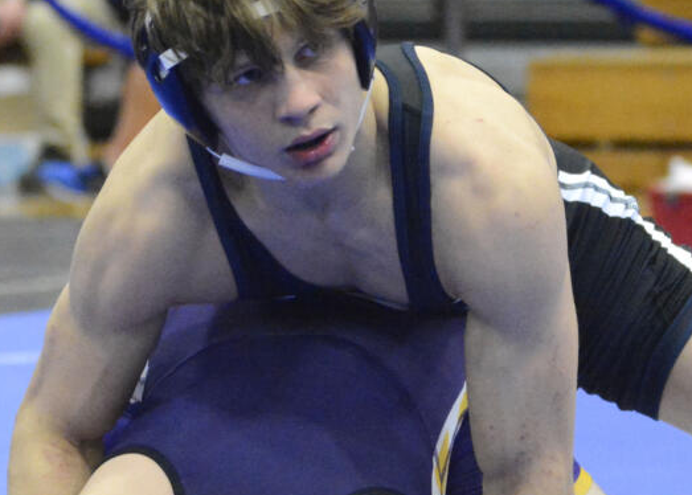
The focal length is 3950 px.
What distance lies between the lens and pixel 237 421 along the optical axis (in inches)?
181

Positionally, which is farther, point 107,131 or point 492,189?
point 107,131

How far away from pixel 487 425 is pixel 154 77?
0.58 metres

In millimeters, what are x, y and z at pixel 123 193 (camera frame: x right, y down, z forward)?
(-258, -62, 4598)

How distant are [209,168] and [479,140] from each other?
0.33 m

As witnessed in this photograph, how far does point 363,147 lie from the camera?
4467 mm

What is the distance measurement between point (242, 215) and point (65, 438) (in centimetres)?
43

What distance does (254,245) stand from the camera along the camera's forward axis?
4.67m

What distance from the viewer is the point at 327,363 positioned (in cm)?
478

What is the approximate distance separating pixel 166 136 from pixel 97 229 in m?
0.16

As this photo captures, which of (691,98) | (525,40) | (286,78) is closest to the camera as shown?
(286,78)

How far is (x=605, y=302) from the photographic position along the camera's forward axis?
5.13m

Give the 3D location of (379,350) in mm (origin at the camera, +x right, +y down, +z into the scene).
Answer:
(41, 126, 4856)

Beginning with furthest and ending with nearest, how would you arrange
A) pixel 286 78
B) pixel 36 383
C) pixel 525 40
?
pixel 525 40, pixel 36 383, pixel 286 78

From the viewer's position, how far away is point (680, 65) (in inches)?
640

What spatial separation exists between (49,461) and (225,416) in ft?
0.89

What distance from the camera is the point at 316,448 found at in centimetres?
452

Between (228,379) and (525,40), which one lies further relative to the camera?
(525,40)

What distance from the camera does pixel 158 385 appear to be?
16.1 ft

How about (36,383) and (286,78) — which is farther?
(36,383)

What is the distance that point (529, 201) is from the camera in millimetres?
4343

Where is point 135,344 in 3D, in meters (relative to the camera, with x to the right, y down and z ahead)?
(-0.25, 0.12, 4.72)

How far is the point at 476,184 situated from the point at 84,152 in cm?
1316
